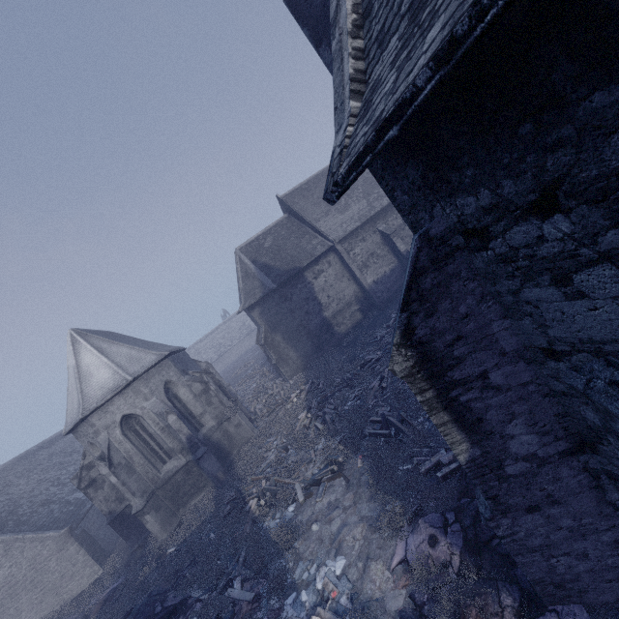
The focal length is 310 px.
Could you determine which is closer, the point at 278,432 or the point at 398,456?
the point at 398,456

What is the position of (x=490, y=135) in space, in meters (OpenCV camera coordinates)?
(1.42, -1.36, 2.42)

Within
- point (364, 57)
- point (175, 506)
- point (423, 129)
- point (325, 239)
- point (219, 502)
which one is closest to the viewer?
point (423, 129)

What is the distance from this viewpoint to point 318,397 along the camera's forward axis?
18.7m

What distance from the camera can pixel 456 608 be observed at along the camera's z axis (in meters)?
5.52

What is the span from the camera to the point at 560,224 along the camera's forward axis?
7.97 feet

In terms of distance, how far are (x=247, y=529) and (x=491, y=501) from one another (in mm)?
10358

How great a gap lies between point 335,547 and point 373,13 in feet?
36.3

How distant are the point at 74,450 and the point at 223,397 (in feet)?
72.3

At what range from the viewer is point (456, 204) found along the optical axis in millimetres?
3057

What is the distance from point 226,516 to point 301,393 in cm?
830

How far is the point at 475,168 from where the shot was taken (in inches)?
105

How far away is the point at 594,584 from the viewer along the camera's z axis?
14.2 feet

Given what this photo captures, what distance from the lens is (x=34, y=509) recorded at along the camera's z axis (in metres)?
19.9

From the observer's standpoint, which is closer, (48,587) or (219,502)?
(219,502)

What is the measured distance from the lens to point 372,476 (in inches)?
375

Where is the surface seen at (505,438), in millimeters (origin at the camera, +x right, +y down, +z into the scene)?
(2519, 1661, 3980)

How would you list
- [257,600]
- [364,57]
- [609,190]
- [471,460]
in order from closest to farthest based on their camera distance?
1. [609,190]
2. [364,57]
3. [471,460]
4. [257,600]

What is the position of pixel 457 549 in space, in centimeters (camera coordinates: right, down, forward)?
(296, 479, 617)

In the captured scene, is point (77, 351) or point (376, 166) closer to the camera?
point (376, 166)

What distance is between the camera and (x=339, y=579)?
776cm

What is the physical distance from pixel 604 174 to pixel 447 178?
1165mm

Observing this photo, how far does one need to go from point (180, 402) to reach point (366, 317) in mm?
15927
